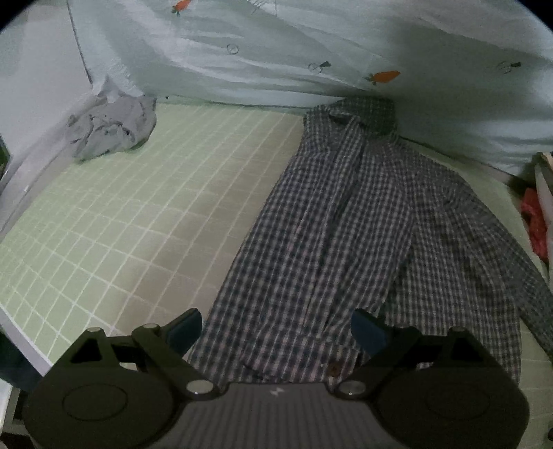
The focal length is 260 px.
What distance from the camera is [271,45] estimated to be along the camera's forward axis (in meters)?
0.419

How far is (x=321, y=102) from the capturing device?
528 millimetres

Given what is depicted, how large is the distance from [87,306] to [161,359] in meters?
0.260

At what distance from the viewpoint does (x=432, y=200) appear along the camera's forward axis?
37.1 centimetres

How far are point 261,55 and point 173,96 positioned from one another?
31.5 centimetres

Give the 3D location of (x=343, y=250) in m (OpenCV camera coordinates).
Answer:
(0.073, 0.011, 0.280)

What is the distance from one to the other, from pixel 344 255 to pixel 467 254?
21.6cm

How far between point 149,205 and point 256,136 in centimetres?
26.1

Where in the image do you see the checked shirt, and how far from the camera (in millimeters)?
(346, 225), 303 millimeters

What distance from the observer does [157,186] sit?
37.7 centimetres

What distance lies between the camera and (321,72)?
44.7 cm

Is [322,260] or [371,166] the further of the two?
[371,166]

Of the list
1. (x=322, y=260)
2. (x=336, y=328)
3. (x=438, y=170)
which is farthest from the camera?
(x=438, y=170)

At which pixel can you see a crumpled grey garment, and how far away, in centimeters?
[111,130], 46.5 centimeters

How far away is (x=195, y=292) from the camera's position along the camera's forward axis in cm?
26.3

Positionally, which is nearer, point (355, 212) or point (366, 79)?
point (355, 212)

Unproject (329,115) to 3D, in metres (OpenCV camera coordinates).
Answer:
(0.104, -0.259, 0.474)

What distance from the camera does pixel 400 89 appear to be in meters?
0.426

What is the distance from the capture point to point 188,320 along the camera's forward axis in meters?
0.110
